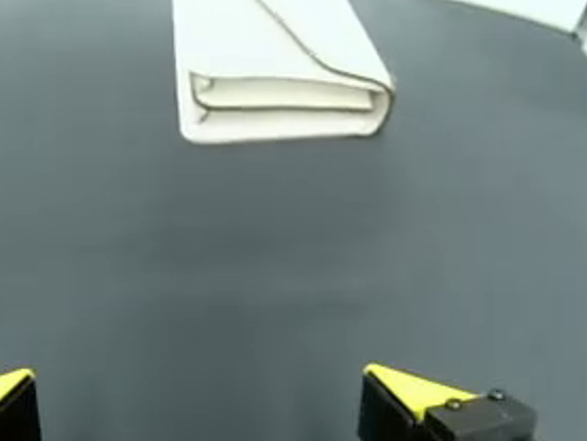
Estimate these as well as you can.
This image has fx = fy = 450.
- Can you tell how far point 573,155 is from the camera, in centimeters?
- Roughly 36.1 centimeters.
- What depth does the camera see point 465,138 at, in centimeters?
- Roughly 33.2 centimeters.
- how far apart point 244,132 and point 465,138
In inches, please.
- Roughly 6.9 inches.
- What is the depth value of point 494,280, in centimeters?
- Roughly 25.7 centimeters.
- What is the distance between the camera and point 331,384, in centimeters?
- Roughly 20.2 centimeters.
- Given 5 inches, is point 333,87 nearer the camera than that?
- Nope.
